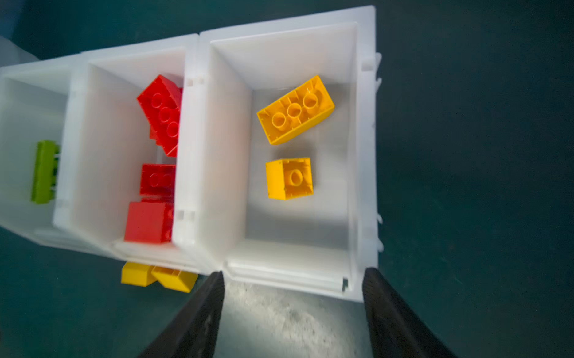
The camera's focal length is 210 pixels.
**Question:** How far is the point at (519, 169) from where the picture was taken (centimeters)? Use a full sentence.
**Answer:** From the viewpoint of this photo, the point at (519, 169) is 15.9 centimeters away.

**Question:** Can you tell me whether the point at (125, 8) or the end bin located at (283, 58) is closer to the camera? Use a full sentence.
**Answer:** Comparing the point at (125, 8) with the end bin located at (283, 58), the nearer to the camera is the end bin located at (283, 58).

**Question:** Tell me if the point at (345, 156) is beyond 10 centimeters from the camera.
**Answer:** yep

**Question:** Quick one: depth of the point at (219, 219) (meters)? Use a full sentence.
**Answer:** Relative to the camera, the point at (219, 219) sits at a depth of 0.161 meters.

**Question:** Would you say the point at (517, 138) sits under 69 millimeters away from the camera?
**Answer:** nope

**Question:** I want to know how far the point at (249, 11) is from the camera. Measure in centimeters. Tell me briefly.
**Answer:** The point at (249, 11) sits 21.2 centimeters from the camera.

